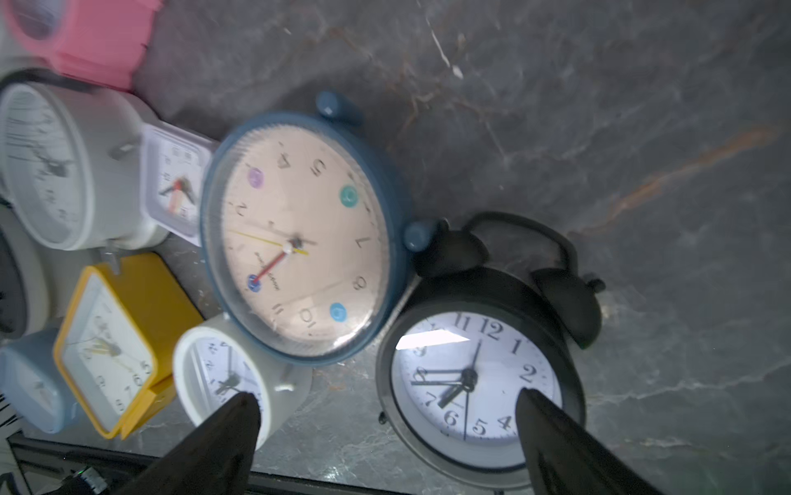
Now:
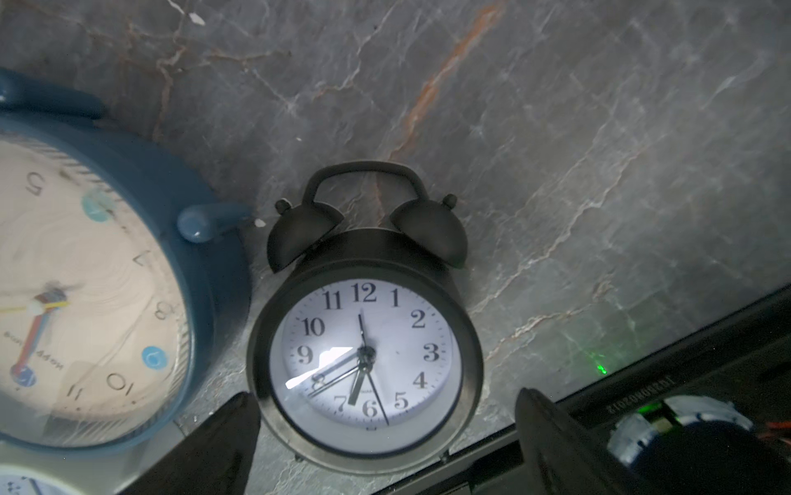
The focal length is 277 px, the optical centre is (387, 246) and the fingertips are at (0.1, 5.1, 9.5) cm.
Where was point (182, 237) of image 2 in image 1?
[403, 243]
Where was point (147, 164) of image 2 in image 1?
[391, 177]
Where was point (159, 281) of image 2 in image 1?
[366, 263]
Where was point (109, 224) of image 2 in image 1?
[352, 211]
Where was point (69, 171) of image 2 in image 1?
[354, 173]
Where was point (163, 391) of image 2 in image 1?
[333, 338]
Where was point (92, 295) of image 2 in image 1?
[317, 252]
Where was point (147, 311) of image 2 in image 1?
[349, 279]
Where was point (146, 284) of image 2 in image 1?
[356, 261]
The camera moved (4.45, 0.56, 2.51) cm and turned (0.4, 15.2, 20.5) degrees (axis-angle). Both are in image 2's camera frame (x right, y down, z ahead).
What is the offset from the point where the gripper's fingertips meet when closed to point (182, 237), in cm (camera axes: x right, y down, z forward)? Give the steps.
In image 1: (403, 243)
Lens distortion: small
Corrected for the turn = (403, 243) rotated by (-0.4, -15.2, -20.5) degrees = (328, 253)
Parallax in x = 328 - 182 = 146 px
Pixels from centre = 328 - 387 = -59 px
Depth = (focal length * move right - pixels from centre * move ahead) / parallax = (277 * 4.45 - (-59) * 2.51) / 146 = (1232.65 - (-148.09)) / 146 = 1380.74 / 146 = 9.5 cm
Right of the camera = (x - centre x) * depth / focal length = (182 - 387) * 9.5 / 277 = -7.0 cm
Down from the camera = (y - centre y) * depth / focal length = (237 - 246) * 9.5 / 277 = -0.3 cm
From the fingertips = (right, down, depth) - fingertips = (-7.0, -0.3, 9.5) - (0.1, 5.1, 9.5) = (-7.1, -5.4, 0.0) cm
Is that point where the fingertips would close? no
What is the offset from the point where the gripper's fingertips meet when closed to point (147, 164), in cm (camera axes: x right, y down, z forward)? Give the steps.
In image 1: (391, 177)
Lens distortion: small
Corrected for the turn = (391, 177) rotated by (-0.4, -15.2, -20.5) degrees = (292, 193)
Parallax in x = 292 - 147 = 145 px
Pixels from centre = 292 - 387 = -95 px
Depth = (focal length * move right - pixels from centre * move ahead) / parallax = (277 * 4.45 - (-95) * 2.51) / 145 = (1232.65 - (-238.45)) / 145 = 1471.1 / 145 = 10.1 cm
Right of the camera: about -8.8 cm
Down from the camera: about -2.8 cm
From the fingertips = (right, down, depth) - fingertips = (-8.8, -2.8, 10.1) - (0.1, 5.1, 9.5) = (-8.9, -7.9, 0.6) cm
Is that point where the fingertips would close? no
